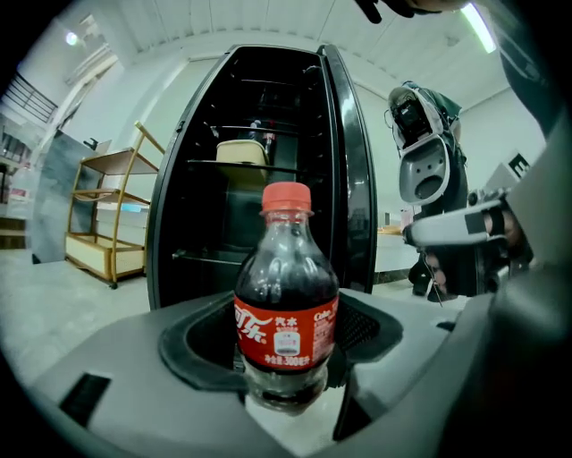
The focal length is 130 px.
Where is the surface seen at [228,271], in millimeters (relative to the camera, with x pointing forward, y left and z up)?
(379, 174, -135)

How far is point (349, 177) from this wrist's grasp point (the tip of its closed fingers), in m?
0.20

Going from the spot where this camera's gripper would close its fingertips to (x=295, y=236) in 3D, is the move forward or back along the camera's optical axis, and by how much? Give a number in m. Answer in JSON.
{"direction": "back", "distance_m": 0.040}

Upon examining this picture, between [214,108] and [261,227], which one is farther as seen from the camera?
[261,227]

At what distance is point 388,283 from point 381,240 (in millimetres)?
384

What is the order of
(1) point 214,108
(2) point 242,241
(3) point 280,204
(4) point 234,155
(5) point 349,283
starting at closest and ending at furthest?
(3) point 280,204, (5) point 349,283, (4) point 234,155, (1) point 214,108, (2) point 242,241

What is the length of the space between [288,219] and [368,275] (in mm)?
183

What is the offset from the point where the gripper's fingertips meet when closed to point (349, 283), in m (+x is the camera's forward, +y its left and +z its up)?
(0.086, -0.093, -0.037)

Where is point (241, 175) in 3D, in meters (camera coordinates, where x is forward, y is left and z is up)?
(0.326, 0.114, 0.132)

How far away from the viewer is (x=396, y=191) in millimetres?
1276

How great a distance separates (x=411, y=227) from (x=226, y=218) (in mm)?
546

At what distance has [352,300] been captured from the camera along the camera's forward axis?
6.7 cm

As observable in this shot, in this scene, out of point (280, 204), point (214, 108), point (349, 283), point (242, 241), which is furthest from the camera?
point (242, 241)

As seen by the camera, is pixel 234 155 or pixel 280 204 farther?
pixel 234 155

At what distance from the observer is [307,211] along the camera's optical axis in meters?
0.07

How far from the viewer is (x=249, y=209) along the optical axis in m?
0.53

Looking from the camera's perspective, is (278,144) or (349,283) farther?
(278,144)

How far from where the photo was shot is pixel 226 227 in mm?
510

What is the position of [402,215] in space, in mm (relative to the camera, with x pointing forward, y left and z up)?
(1121, -1183, 120)

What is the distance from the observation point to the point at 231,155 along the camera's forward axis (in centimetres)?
25.2

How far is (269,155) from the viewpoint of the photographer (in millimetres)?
521

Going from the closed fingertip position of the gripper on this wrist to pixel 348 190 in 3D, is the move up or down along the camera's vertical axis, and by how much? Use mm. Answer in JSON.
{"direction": "up", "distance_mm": 114}

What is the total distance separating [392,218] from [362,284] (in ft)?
4.87

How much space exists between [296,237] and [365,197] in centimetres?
18.2

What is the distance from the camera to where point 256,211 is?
54.0cm

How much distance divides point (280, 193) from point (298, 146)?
641 mm

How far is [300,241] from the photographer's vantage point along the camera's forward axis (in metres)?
0.07
